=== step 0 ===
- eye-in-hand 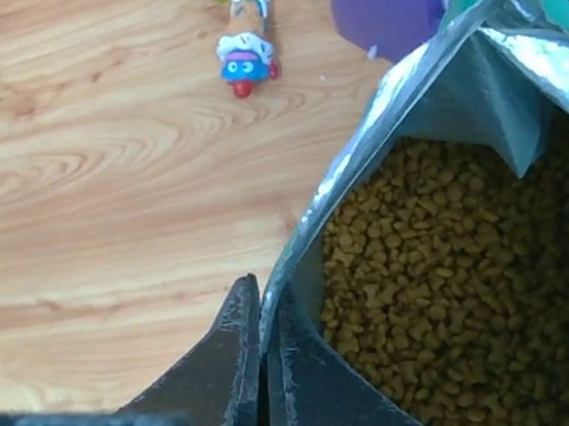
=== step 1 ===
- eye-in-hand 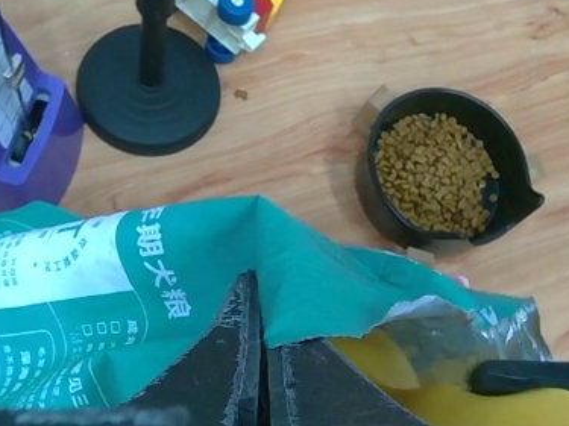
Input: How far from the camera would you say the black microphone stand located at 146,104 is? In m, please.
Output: about 0.489 m
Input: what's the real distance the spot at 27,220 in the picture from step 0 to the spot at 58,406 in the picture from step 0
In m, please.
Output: about 0.154 m
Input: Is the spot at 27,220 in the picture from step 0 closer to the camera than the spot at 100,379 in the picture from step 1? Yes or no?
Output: no
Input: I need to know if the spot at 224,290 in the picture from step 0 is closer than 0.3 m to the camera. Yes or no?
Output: no
